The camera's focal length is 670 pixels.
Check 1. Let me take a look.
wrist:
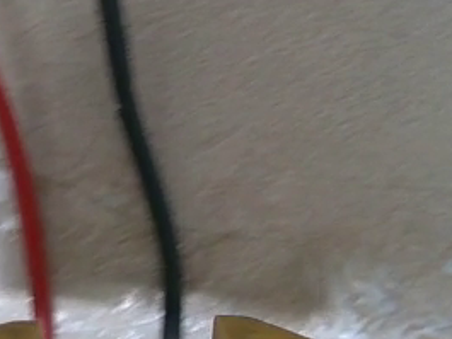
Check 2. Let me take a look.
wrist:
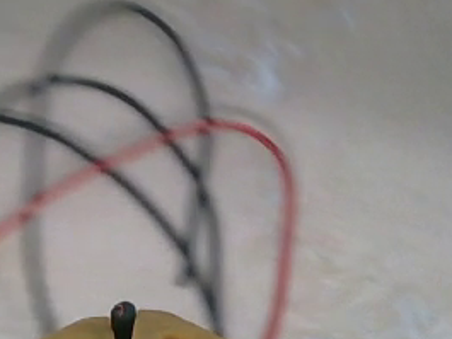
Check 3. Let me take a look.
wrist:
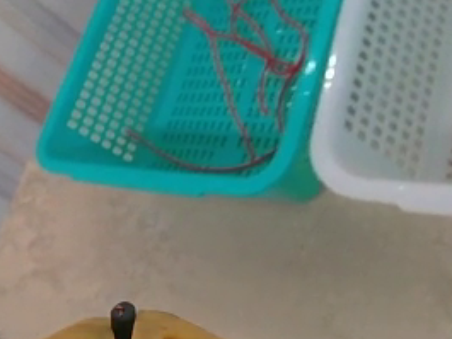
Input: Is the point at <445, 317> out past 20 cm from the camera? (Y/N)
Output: Y
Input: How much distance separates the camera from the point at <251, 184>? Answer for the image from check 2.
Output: It's roughly 27.5 cm from the lens.
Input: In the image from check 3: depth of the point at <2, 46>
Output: About 79.8 cm.
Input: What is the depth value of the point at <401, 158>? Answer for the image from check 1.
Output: I'd say 10.4 cm.
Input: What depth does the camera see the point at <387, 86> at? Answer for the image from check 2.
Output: 27.8 cm or so.
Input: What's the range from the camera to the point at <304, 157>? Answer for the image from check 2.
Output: Roughly 27.6 cm.
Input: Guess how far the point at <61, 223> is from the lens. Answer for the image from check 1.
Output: Roughly 10.5 cm.
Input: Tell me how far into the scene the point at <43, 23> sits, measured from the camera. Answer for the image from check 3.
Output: 84.4 cm, roughly.
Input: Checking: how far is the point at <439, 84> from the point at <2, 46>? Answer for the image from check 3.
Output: About 52.4 cm apart.
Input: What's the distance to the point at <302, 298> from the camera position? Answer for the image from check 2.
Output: I'd estimate 27.2 cm.
